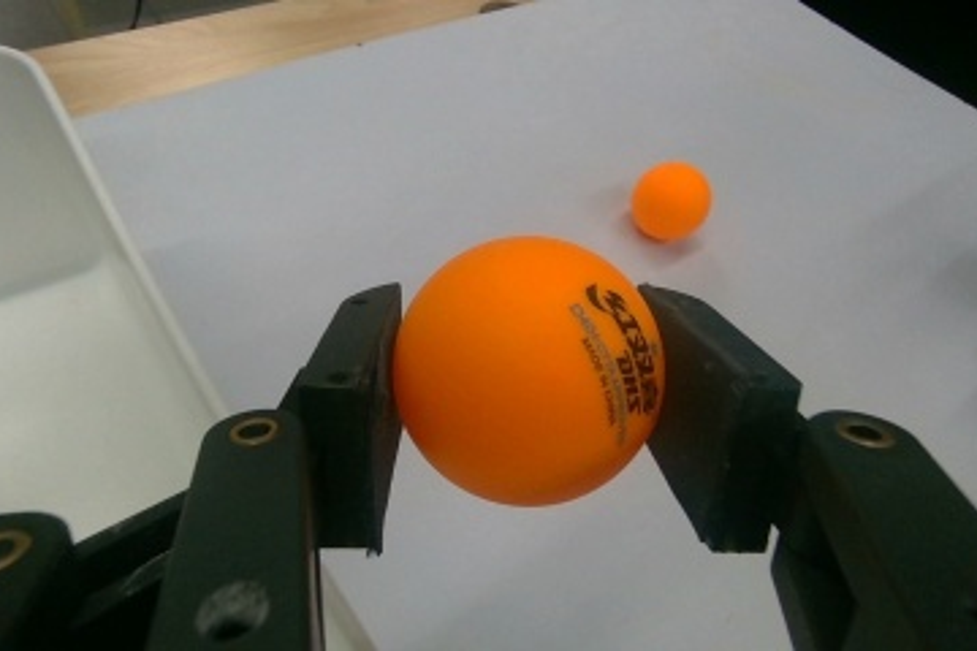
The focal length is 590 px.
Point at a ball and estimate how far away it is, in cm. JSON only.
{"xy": [671, 188], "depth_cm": 29.5}
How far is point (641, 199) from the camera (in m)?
0.30
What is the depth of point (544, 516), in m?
0.23
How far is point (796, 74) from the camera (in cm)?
44.4
